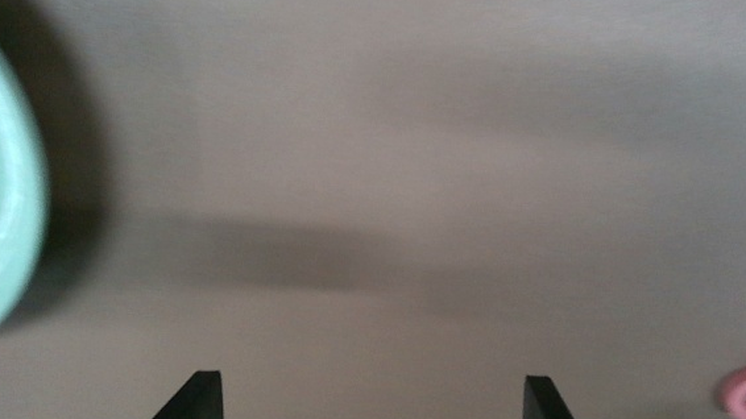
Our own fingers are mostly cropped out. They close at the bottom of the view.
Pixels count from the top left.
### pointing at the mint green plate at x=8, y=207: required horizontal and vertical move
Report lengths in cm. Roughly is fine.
16 cm left / 6 cm up

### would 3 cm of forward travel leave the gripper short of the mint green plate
Yes

